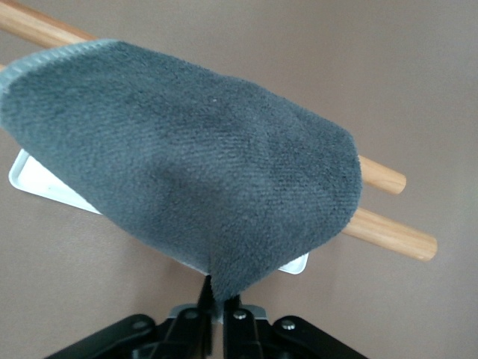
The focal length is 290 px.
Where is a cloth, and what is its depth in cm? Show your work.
Pixel: (186, 165)
Opposite edges: (55, 48), (320, 244)
Size in the image = √((320 − 55)² + (244 − 48)²) = 330 px
Real size ≈ 12.8 cm
Depth = focal length × real size / size in the image = 290 × 12.8 / 330 = 11.2 cm
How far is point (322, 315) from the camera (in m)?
0.258
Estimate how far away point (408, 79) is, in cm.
33.2
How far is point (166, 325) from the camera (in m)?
0.117
